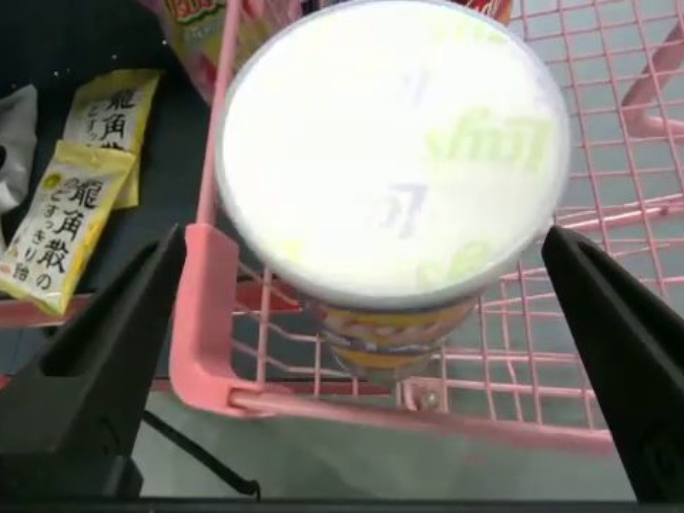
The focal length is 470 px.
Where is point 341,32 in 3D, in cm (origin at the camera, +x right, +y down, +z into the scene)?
(0.0, -4.9, 10.1)

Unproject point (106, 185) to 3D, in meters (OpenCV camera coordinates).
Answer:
(-0.261, -0.078, 0.508)

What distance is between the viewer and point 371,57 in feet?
0.320

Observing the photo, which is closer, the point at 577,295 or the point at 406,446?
the point at 577,295

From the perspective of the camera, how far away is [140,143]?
1.749 ft

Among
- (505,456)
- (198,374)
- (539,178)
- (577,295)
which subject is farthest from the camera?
(505,456)

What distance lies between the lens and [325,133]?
0.301ft

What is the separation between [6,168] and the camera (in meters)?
0.572

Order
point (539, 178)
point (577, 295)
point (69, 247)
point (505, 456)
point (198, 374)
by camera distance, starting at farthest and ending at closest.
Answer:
1. point (505, 456)
2. point (69, 247)
3. point (198, 374)
4. point (577, 295)
5. point (539, 178)

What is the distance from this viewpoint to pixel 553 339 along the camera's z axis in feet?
2.678

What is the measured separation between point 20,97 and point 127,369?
69.0cm

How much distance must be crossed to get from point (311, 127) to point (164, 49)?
55.0cm

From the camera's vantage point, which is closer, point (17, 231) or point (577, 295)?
point (577, 295)

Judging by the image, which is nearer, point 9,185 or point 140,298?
point 140,298

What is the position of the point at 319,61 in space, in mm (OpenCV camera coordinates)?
(-5, -41, 99)

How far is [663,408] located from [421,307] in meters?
0.042

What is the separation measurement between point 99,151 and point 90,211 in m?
0.081

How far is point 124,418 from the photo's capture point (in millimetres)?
84

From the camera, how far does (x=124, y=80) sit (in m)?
0.572

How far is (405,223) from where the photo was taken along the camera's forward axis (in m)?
0.084

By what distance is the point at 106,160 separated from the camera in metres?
0.527

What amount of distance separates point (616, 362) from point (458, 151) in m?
0.051

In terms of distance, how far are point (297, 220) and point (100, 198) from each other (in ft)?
1.615
